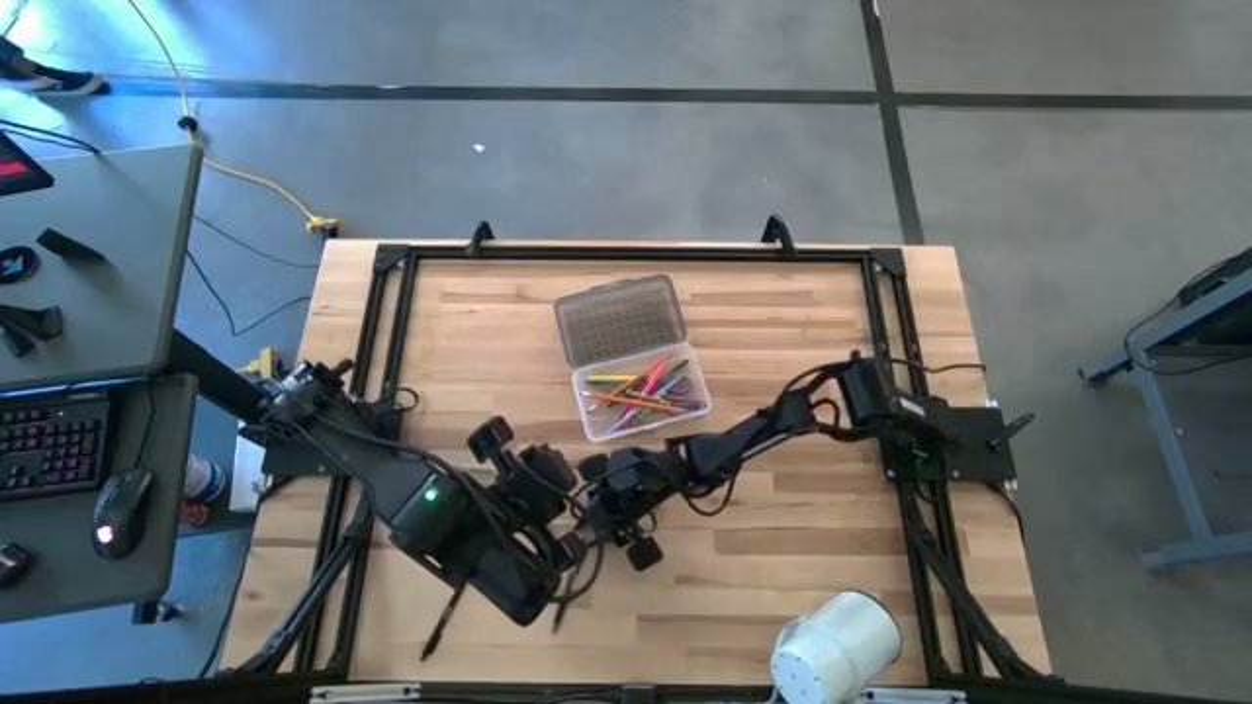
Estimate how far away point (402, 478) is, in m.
0.54
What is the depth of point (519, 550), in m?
0.57
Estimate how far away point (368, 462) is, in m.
0.55
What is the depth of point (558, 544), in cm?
65.2
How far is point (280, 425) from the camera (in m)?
0.63
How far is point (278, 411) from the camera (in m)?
0.59
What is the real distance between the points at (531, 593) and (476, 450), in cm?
19.5
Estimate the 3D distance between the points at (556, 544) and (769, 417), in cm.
30.3
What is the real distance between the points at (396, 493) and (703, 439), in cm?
45.8
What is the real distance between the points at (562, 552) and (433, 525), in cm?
17.7
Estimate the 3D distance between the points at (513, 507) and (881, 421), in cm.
42.2
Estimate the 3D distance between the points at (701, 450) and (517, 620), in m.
0.39
